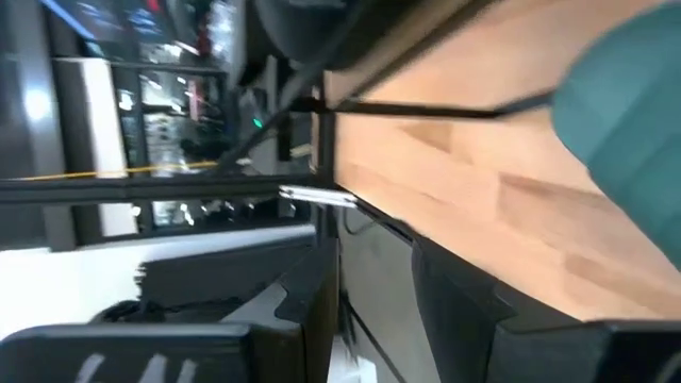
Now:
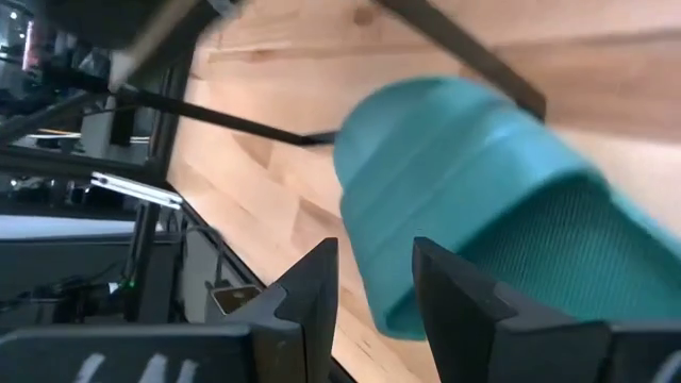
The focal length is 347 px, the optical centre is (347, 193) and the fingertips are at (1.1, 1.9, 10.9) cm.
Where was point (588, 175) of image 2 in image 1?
out of view
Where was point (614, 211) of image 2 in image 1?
out of view
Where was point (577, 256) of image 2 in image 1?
out of view
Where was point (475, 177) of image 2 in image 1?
out of view
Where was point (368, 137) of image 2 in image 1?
[614, 91]
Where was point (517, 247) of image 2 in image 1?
out of view
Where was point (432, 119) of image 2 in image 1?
out of view
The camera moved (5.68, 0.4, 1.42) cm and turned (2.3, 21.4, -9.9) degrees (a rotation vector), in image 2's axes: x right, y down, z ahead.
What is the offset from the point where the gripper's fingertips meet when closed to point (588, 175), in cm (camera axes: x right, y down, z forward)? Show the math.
Same point in image 1: out of view, so can't triangulate
Depth ≈ 13.3 cm
Right of the camera ≈ 9.4 cm
Down from the camera ≈ -0.7 cm
Offset = (right, down, depth) - fingertips = (9.4, -0.7, 13.3) - (1.1, 1.9, 10.9) = (8.3, -2.6, 2.4) cm
Between the fingers? no
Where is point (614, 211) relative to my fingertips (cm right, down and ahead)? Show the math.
Same point in image 1: out of view, so can't triangulate
Depth ≈ 13.7 cm
Right of the camera ≈ 10.7 cm
Down from the camera ≈ 0.7 cm
Offset = (right, down, depth) - fingertips = (10.7, 0.7, 13.7) - (1.1, 1.9, 10.9) = (9.6, -1.2, 2.8) cm
Between the fingers? no
